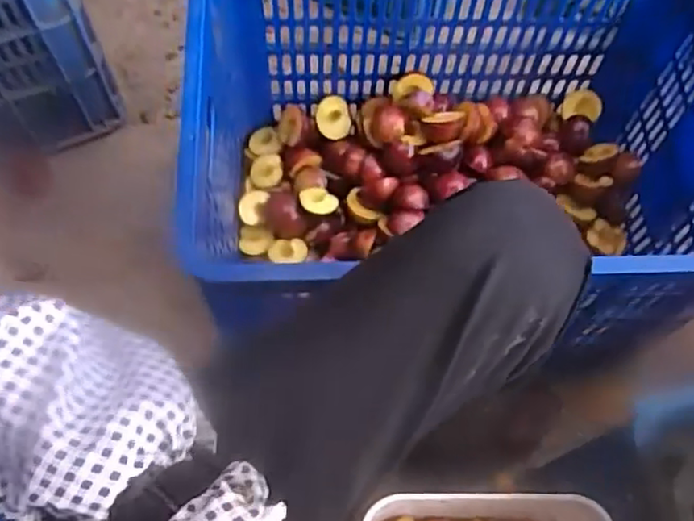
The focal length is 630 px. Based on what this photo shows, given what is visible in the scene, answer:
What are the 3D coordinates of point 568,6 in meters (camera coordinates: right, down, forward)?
(0.245, -0.274, 0.750)

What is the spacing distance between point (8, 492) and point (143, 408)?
0.310 ft

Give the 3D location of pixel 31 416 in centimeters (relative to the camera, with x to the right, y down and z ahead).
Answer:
(-14.8, 7.4, 29.0)

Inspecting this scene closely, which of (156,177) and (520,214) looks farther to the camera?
(156,177)

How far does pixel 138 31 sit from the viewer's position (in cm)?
112.0

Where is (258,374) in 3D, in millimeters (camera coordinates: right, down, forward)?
(-55, 72, 387)

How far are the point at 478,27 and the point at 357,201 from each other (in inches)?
9.50

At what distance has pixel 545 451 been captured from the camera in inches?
29.58

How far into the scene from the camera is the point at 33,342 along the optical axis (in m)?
0.309

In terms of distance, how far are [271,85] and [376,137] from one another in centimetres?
15.2

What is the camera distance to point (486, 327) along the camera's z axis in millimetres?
363

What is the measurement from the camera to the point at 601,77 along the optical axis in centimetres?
84.4

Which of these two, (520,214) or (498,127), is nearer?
(520,214)

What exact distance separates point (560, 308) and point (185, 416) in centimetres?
22.3

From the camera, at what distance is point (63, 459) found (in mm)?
268

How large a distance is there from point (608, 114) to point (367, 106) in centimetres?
31.5

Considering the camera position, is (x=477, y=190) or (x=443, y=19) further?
(x=443, y=19)

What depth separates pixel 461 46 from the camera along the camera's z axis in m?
0.804

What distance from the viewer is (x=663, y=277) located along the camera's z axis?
55.3cm

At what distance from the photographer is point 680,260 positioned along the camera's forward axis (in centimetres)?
54.7

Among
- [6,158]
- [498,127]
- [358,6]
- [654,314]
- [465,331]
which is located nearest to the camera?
[465,331]

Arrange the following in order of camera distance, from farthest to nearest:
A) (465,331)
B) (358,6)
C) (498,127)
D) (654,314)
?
(498,127) > (358,6) > (654,314) > (465,331)

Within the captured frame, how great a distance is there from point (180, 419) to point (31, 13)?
667 mm
